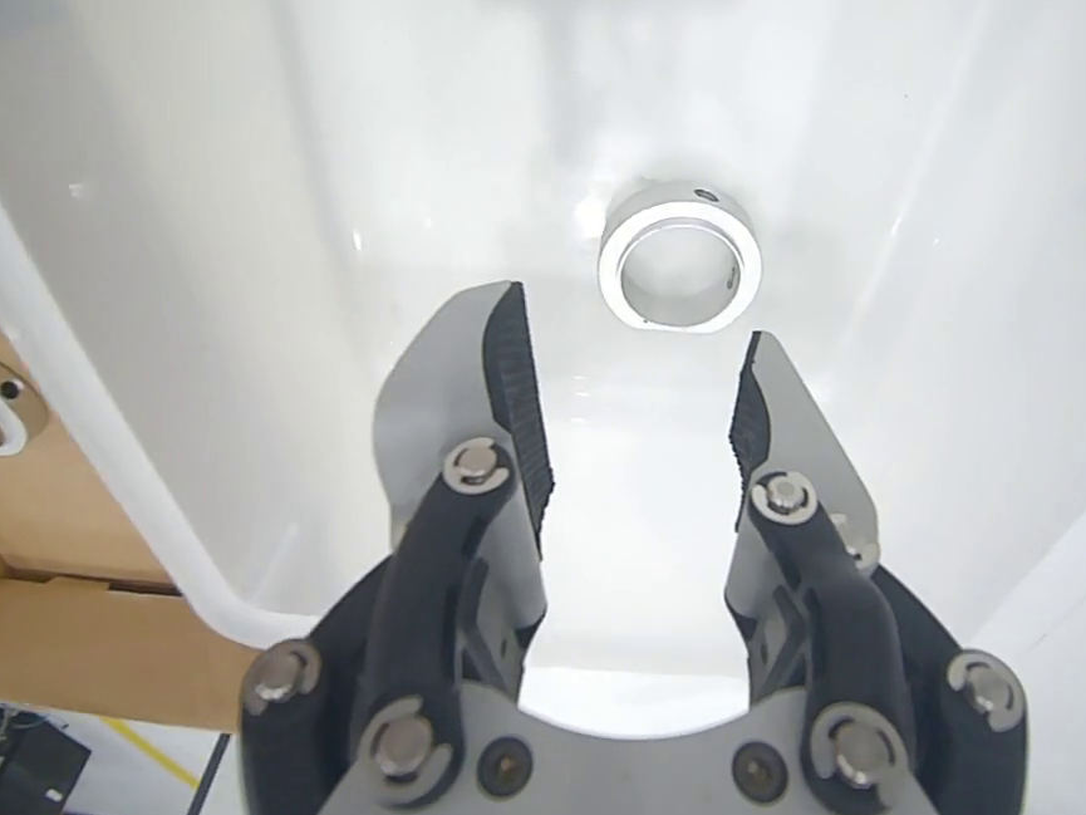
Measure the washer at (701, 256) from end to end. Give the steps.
Physical size ≈ 4.7 cm
Edges: (599, 256), (760, 256)
Apparent size = 760 - 599 = 161 px
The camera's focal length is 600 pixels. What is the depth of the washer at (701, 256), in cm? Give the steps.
Distance = focal length * physical size / apparent size = 600 * 4.7 / 161 = 17.5 cm
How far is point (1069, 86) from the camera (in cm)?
15.7
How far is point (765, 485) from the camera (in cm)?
9.3
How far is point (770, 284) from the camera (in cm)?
19.8
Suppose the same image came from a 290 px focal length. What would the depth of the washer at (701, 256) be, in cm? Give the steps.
Distance = focal length * physical size / apparent size = 290 * 4.7 / 161 = 8.5 cm
